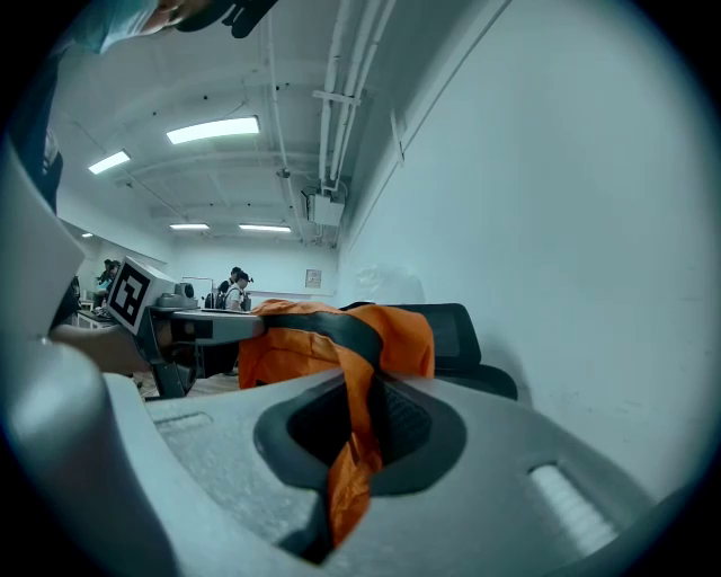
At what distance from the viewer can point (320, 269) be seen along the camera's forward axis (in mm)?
5163

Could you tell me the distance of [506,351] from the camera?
34.7 cm

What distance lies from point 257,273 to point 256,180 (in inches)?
110.27

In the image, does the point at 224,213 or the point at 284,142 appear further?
the point at 224,213

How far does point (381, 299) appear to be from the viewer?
769mm

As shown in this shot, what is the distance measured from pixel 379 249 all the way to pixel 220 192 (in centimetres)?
392.7

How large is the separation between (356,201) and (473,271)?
8.138 ft

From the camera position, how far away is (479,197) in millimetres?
453

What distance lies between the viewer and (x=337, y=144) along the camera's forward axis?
4.958 feet

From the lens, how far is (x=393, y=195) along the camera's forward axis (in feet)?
3.887

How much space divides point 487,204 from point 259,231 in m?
5.527

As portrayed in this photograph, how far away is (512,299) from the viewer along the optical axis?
1.151 ft

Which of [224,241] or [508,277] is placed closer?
[508,277]

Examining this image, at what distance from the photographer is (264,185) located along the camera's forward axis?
295.8 cm

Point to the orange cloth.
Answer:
(350, 450)

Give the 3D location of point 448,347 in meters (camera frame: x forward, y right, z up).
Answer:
(0.377, 0.211, -0.157)

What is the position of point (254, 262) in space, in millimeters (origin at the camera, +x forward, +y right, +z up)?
(4685, -3363, 675)

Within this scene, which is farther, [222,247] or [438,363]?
[222,247]
